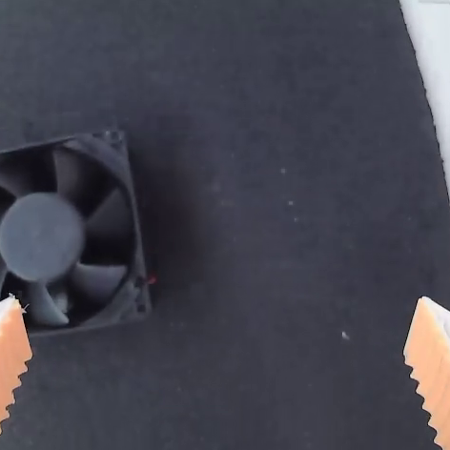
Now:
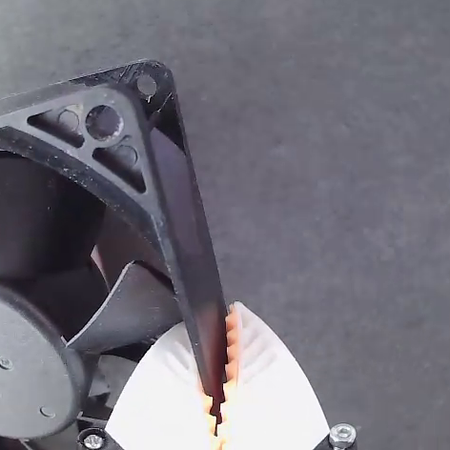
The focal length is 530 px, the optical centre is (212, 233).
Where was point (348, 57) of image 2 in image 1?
[33, 51]
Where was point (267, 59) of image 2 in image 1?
out of view
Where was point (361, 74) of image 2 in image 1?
[45, 70]
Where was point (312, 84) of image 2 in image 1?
out of view
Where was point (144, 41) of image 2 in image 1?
out of view
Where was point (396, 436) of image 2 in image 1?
out of view
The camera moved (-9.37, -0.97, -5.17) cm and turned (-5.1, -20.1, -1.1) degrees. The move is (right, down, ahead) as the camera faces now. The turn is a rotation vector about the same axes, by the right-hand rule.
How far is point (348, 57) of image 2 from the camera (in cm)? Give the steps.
Same point in image 1: (33, 51)
Lens distortion: too large to triangulate
Depth by eye ≈ 32.2 cm
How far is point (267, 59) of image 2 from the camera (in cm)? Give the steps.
Same point in image 1: out of view, so can't triangulate
Depth by eye ≈ 33.6 cm
